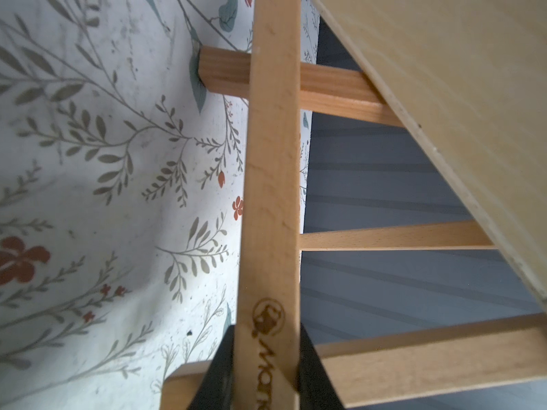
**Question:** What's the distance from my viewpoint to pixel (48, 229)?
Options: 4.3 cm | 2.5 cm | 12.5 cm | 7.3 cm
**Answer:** 7.3 cm

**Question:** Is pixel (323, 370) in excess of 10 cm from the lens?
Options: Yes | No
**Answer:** No

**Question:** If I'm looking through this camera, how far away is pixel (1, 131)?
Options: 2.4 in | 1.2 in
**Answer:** 2.4 in

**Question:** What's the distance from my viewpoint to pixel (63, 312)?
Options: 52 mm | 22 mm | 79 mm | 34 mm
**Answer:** 79 mm

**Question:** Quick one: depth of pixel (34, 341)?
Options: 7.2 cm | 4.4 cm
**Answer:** 7.2 cm

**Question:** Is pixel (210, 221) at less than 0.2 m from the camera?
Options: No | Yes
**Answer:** Yes

